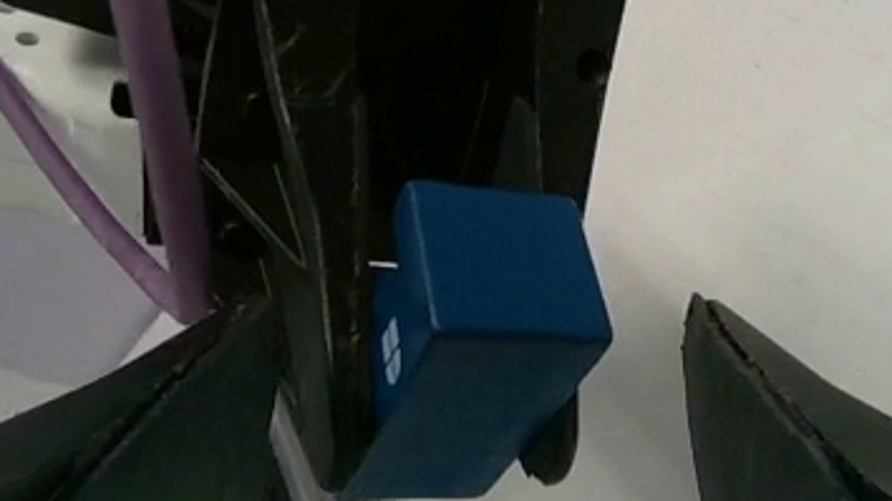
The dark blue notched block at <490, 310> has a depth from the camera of 0.14 meters.
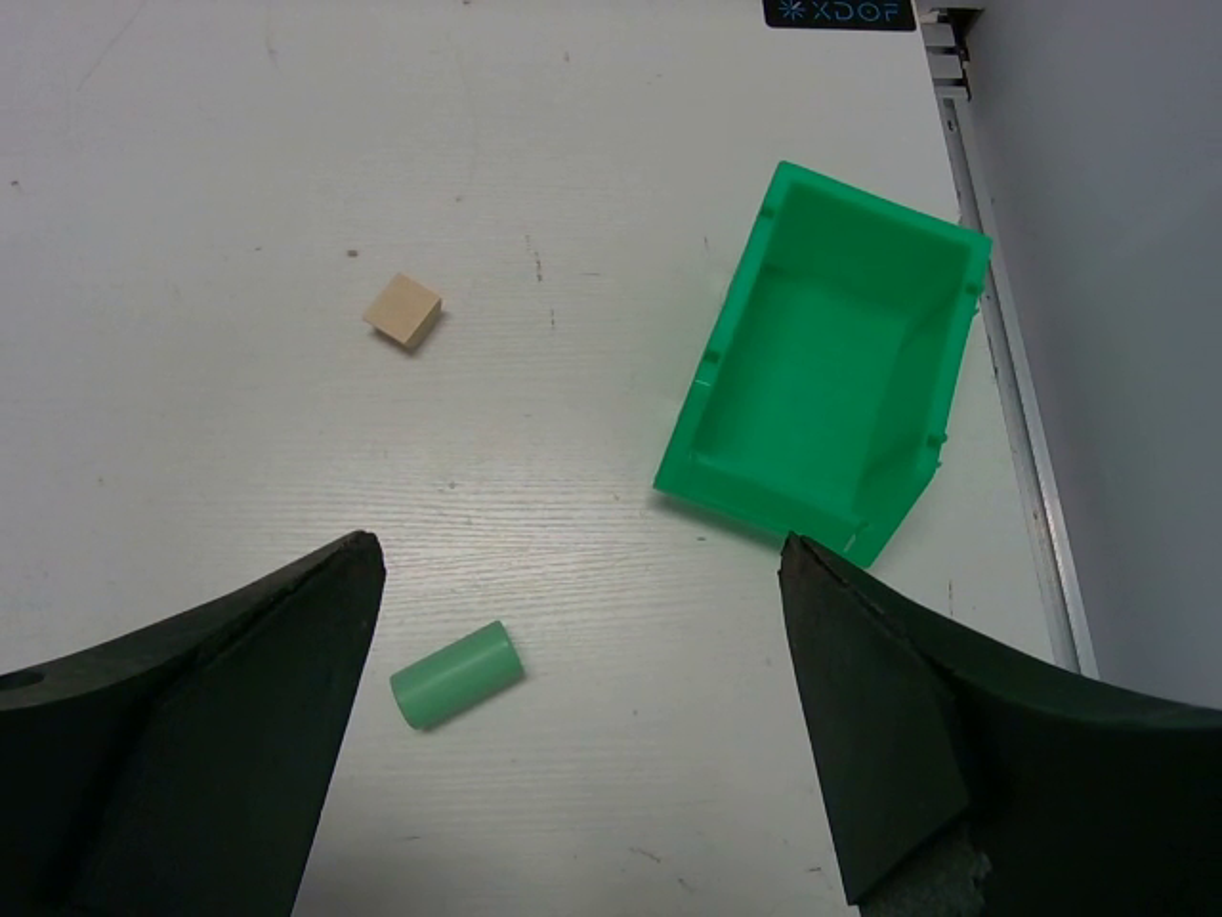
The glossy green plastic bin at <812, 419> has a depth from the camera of 0.44 meters.
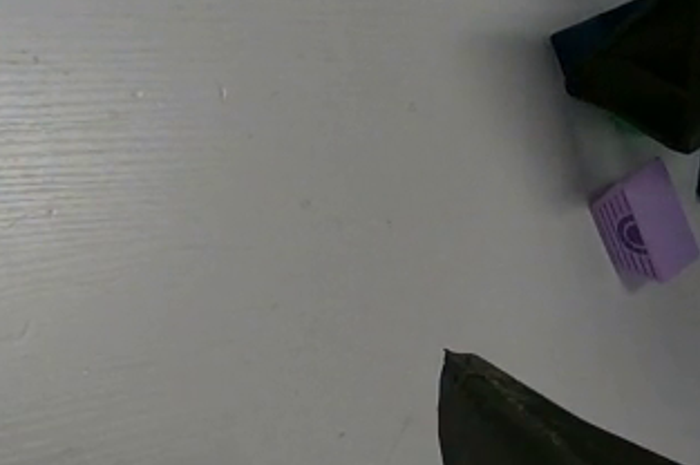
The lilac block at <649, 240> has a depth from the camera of 0.40 meters.
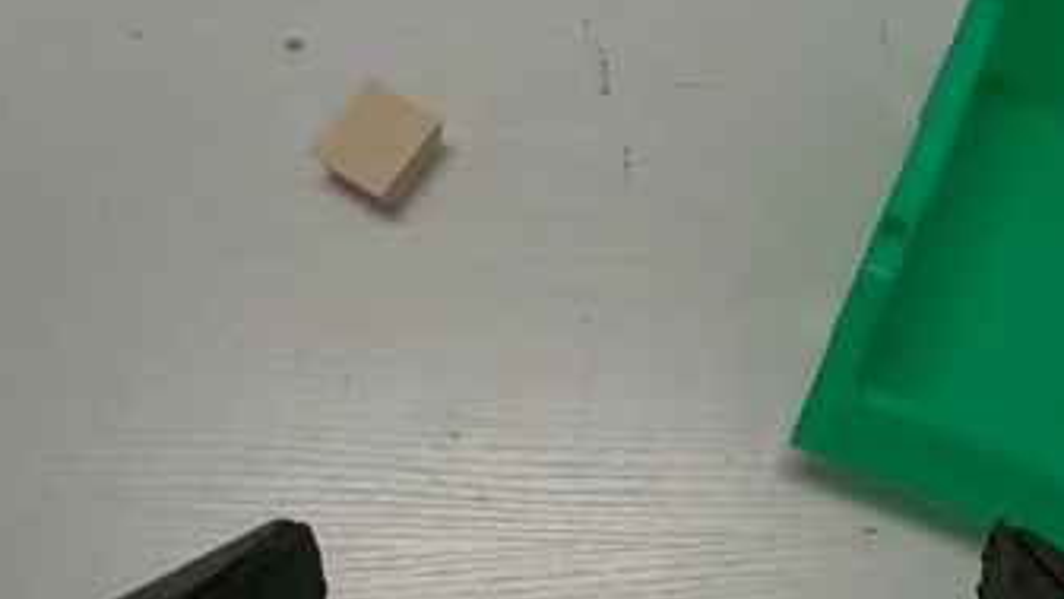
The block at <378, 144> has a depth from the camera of 0.42 meters.
